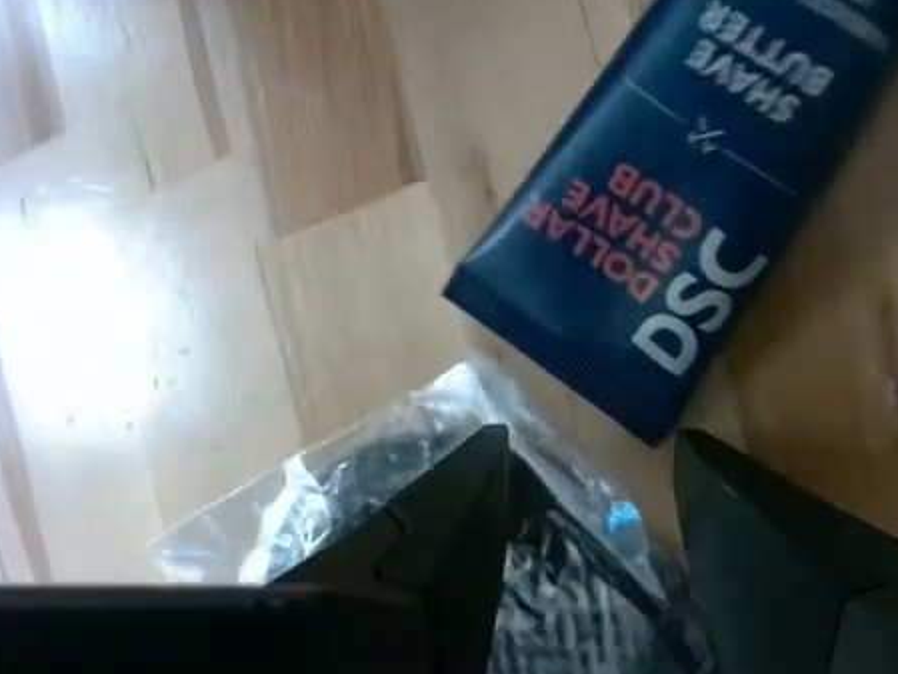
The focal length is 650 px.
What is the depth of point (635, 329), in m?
0.104
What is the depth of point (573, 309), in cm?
10.6
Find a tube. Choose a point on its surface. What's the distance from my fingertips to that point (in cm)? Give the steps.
Where the fingertips would meet: pixel (594, 469), depth ~ 11.0 cm
Tube: pixel (711, 181), depth ~ 9.3 cm
Ahead = object depth - fingertip depth = 9.3 - 11.0 = -1.7 cm
Right of the fingertips ~ 1.5 cm
Down from the fingertips ~ -4.4 cm
Straight-line distance = sqrt(ahead**2 + right**2 + down**2) = sqrt((-1.7)**2 + 1.5**2 + (-4.4)**2) = 4.9 cm
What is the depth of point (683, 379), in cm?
10.4
